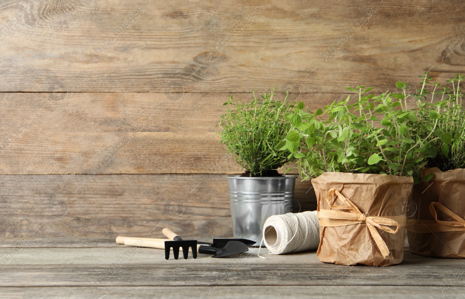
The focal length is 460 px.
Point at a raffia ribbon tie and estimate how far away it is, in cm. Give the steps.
Position in the image: (359, 219)
Endpoints: (320, 209), (396, 232)
Size in pixels = sqrt((396 - 320)**2 + (232 - 209)**2) = 79 px
True size ~ 10.6 cm
Depth = focal length * true size / size in pixels = 460 * 10.6 / 79 = 61.7 cm
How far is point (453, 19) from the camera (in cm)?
87.4
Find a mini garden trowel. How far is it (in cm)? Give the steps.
Position in the image: (215, 240)
Endpoints: (163, 234), (254, 243)
Size in pixels = sqrt((254 - 163)**2 + (243 - 234)**2) = 91 px
True size ~ 14.7 cm
Depth = focal length * true size / size in pixels = 460 * 14.7 / 91 = 74.3 cm
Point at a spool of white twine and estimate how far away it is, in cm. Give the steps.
Position in the image: (291, 232)
Endpoints: (263, 237), (319, 227)
Size in pixels = sqrt((319 - 263)**2 + (237 - 227)**2) = 57 px
True size ~ 8.7 cm
Depth = focal length * true size / size in pixels = 460 * 8.7 / 57 = 70.2 cm
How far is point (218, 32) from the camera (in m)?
0.873
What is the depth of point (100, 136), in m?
0.861
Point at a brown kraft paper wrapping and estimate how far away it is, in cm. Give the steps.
Position in the image: (371, 206)
Endpoints: (351, 264), (374, 174)
Size in pixels = sqrt((374 - 351)**2 + (264 - 174)**2) = 93 px
True size ~ 12.5 cm
Depth = focal length * true size / size in pixels = 460 * 12.5 / 93 = 61.8 cm
